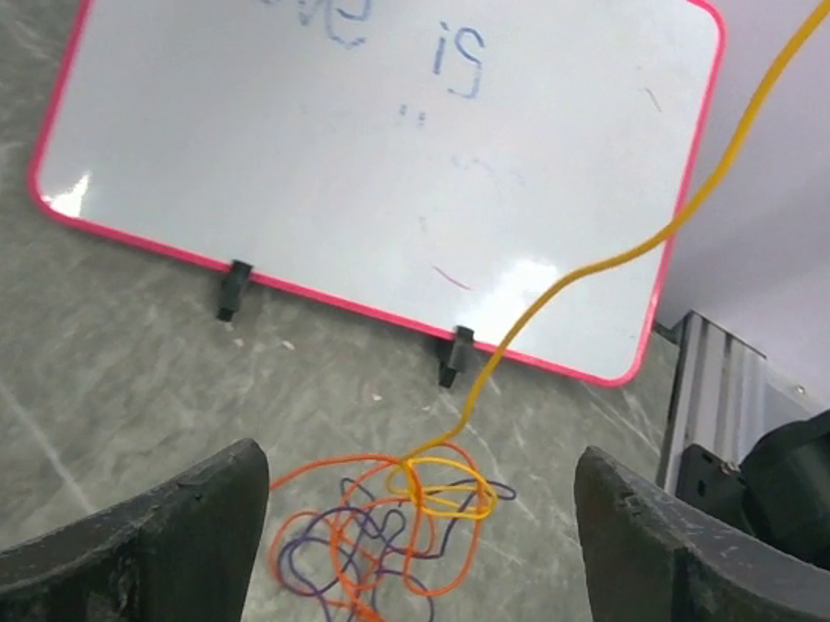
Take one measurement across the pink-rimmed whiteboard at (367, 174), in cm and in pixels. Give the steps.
Real size ≈ 43.8 cm
Endpoints: (32, 174), (686, 174)
Size in pixels = 686 − 32 = 654 px
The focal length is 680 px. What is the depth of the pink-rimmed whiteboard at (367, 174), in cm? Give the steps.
Depth = focal length × real size ÷ size in pixels = 680 × 43.8 ÷ 654 = 45.5 cm
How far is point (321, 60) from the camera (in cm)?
43.6
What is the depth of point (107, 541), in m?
0.089
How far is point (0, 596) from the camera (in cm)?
6.7
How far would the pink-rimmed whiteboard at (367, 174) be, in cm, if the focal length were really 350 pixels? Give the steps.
Depth = focal length × real size ÷ size in pixels = 350 × 43.8 ÷ 654 = 23.4 cm
